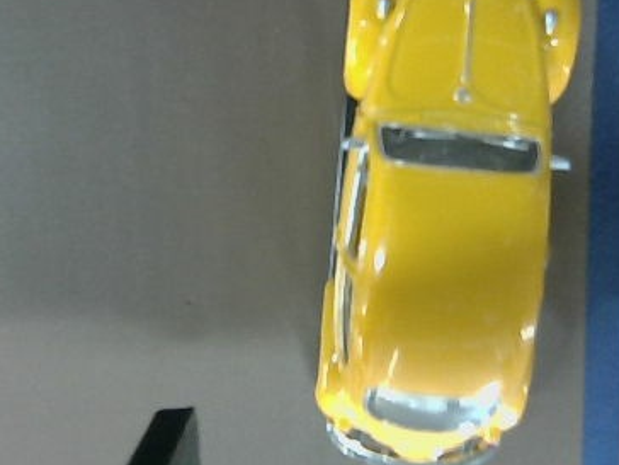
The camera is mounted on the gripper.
Figure out if the end effector must move up or down in its own image frame to point at the yellow toy car at 463,0.
=> up
depth from camera for the yellow toy car at 463,0
(in millimeters)
=> 150 millimeters
